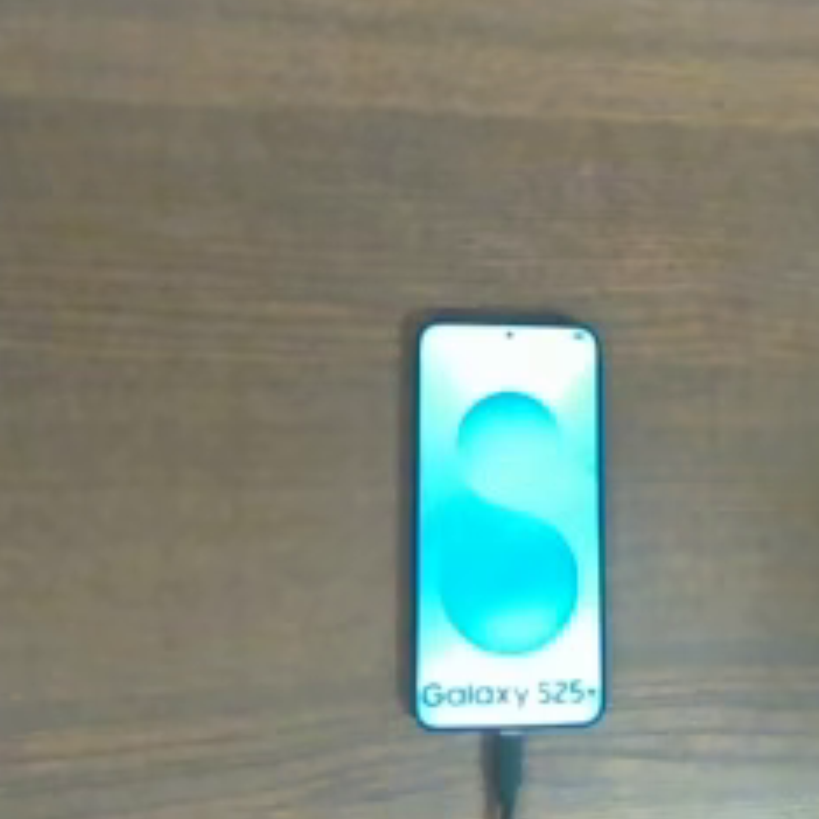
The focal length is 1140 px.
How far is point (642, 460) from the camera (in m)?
0.473
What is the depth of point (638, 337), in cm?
48.1
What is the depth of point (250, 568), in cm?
43.5
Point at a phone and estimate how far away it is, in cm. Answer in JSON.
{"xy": [512, 642], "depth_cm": 43.9}
